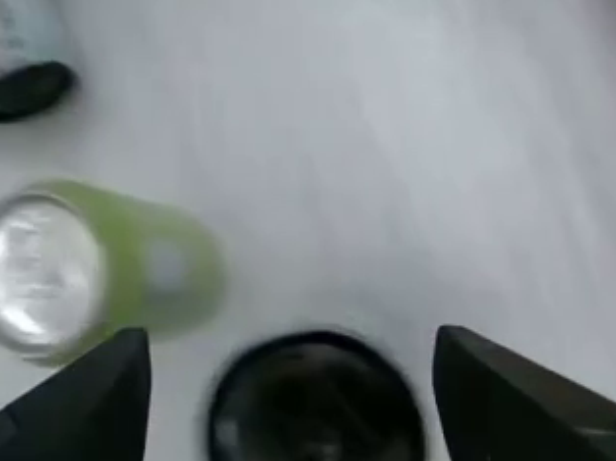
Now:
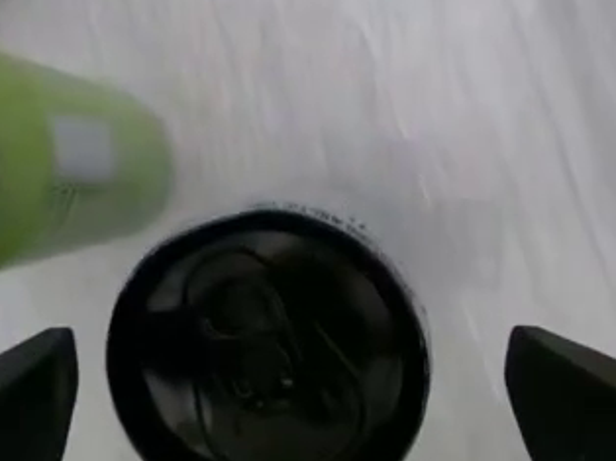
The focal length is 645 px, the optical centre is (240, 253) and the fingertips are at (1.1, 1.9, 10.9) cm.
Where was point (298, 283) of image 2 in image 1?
[335, 382]
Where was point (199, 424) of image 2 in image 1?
out of view
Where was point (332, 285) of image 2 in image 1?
[359, 384]
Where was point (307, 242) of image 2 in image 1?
[342, 353]
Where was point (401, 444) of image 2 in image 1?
out of view
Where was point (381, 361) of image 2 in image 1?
[399, 439]
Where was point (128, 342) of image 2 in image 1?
[213, 421]
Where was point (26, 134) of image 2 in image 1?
[125, 257]
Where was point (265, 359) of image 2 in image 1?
[310, 432]
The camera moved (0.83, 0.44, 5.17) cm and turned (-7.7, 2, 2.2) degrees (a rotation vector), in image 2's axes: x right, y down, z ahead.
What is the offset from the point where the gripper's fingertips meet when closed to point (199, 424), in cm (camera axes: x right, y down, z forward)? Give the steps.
Match in image 1: out of view, so can't triangulate
Depth by eye ~ 11.1 cm
Right of the camera = (x - centre x) * depth / focal length = (199 - 240) * 11.1 / 645 = -0.7 cm
Down from the camera = (y - centre y) * depth / focal length = (424 - 253) * 11.1 / 645 = 2.9 cm
From the fingertips = (right, down, depth) - fingertips = (-0.7, 2.9, 11.1) - (1.1, 1.9, 10.9) = (-1.8, 1.0, 0.2) cm
Is that point where the fingertips would close? maybe
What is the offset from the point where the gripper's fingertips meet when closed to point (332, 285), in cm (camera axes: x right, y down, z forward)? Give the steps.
Match in image 1: (359, 384)
Lens distortion: small
Without the rotation = (359, 384) rotated by (7.7, -2, -2.2) degrees = (337, 291)
Parallax in y = 291 - 285 = 6 px, too small to triangulate
Depth by eye ~ 10.6 cm
Right of the camera = (x - centre x) * depth / focal length = (332 - 240) * 10.6 / 645 = 1.5 cm
Down from the camera = (y - centre y) * depth / focal length = (285 - 253) * 10.6 / 645 = 0.5 cm
From the fingertips = (right, down, depth) - fingertips = (1.5, 0.5, 10.6) - (1.1, 1.9, 10.9) = (0.4, -1.4, -0.3) cm
Is that point where the fingertips would close? maybe
